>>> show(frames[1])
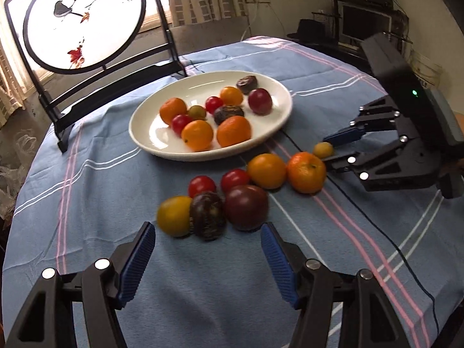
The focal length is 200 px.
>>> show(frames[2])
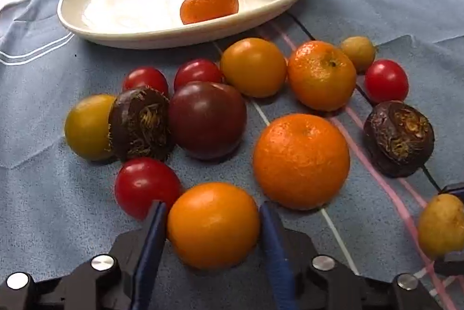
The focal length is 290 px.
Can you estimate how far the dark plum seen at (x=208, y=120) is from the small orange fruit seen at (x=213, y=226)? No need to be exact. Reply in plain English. It's about 5 cm.
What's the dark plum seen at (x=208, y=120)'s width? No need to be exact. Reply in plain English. Close to 4 cm.
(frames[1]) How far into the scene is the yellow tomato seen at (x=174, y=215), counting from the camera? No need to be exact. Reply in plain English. Somewhere near 17 cm.
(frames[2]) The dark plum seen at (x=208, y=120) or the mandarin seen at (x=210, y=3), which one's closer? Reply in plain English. Closer: the dark plum
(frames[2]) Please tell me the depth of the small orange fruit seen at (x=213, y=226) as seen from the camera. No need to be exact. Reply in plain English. Maybe 10 cm.
